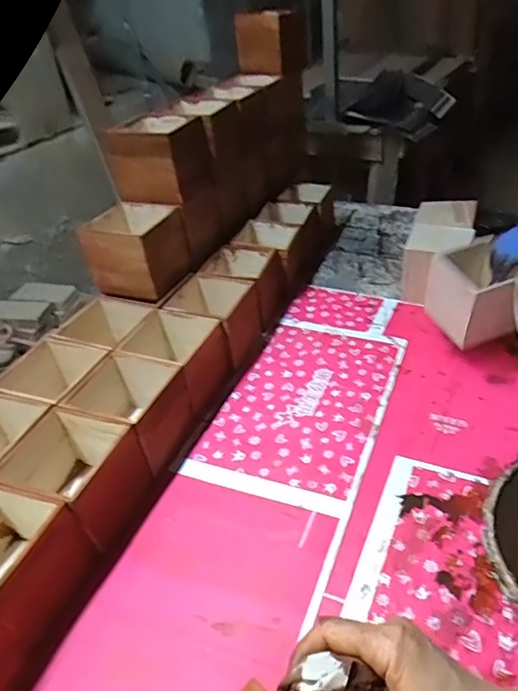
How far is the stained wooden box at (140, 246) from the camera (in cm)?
92.3
